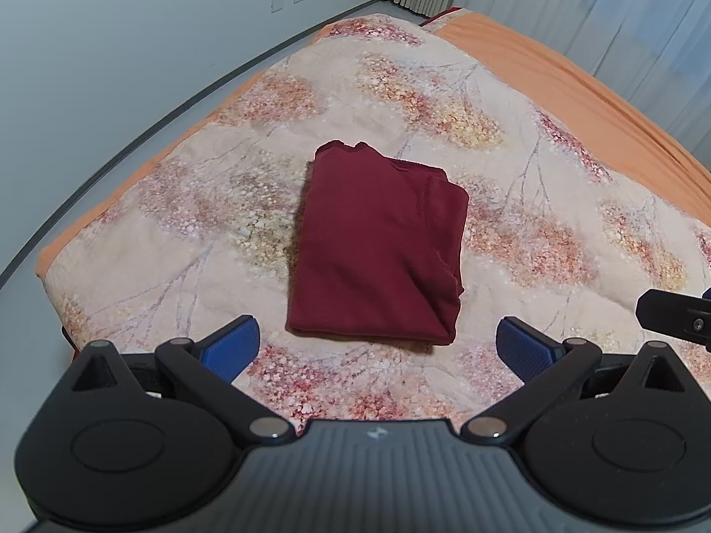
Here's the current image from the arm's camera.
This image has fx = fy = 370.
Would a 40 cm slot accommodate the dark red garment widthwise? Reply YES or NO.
YES
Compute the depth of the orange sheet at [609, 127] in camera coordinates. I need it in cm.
104.0 cm
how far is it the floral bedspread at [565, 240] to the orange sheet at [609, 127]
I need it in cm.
71.9 cm
